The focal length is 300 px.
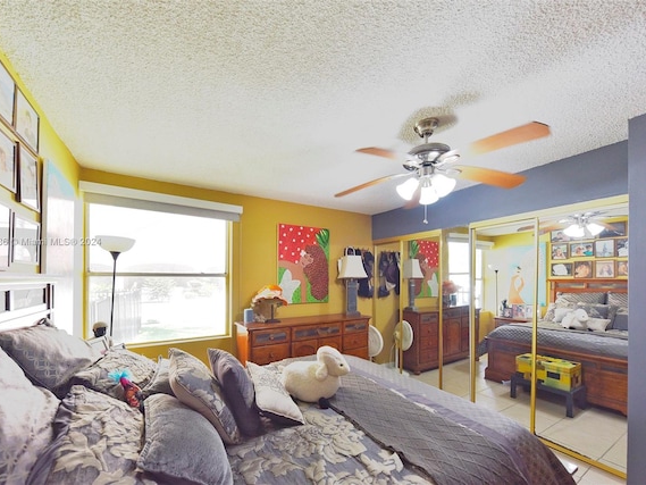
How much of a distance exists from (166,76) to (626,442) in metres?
3.60

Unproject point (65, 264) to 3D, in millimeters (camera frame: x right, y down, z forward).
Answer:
(-1844, 154, 2132)

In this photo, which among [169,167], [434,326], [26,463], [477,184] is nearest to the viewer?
[26,463]

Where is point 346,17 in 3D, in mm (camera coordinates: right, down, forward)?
(88, -835, 1120)

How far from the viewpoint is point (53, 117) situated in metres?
1.81

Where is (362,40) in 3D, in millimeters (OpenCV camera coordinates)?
(162, -825, 1233)

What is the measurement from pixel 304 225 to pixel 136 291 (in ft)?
6.68

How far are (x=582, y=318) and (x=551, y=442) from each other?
1014mm

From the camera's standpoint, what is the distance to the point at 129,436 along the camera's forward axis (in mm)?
974

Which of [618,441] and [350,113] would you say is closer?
[350,113]

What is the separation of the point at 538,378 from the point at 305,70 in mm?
3018

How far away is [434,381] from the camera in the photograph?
3692 mm

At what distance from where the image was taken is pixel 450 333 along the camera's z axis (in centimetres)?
350

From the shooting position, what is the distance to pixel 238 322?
135 inches

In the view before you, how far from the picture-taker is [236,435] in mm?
1257

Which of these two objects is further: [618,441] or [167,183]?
[167,183]

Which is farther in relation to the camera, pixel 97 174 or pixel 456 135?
pixel 97 174

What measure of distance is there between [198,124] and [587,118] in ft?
7.92

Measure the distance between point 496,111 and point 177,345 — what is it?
3.35 metres

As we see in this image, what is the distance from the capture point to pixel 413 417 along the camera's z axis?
1.44 meters

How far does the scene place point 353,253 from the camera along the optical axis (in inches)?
168

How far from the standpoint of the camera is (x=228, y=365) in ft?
4.62

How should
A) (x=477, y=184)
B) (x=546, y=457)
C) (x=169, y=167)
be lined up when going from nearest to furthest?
(x=546, y=457) → (x=169, y=167) → (x=477, y=184)
